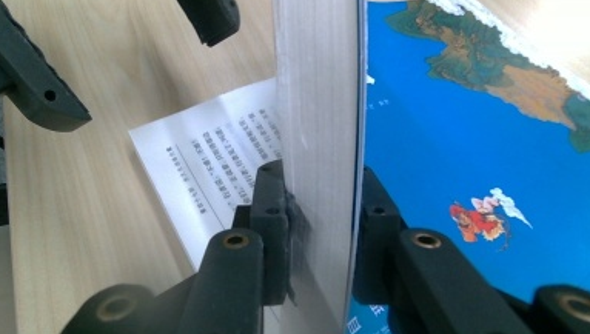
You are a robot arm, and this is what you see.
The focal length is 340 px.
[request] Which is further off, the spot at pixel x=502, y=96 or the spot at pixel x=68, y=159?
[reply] spot at pixel x=502, y=96
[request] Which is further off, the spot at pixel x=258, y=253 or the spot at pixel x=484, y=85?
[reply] spot at pixel x=484, y=85
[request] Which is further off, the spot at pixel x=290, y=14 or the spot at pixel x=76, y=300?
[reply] spot at pixel x=76, y=300
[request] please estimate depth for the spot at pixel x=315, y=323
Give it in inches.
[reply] 3.5
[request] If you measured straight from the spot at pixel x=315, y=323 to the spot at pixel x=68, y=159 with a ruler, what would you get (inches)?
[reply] 6.0
